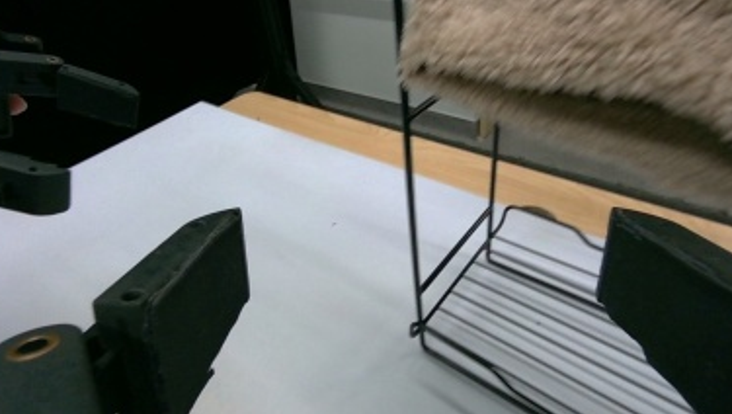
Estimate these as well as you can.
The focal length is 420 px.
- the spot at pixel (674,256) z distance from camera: 7 cm.
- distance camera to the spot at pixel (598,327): 31 cm.
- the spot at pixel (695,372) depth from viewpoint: 7 cm.
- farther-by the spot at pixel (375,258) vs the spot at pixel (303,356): 7 cm.
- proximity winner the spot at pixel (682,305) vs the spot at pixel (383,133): The spot at pixel (682,305).
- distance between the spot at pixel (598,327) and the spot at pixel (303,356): 22 cm.
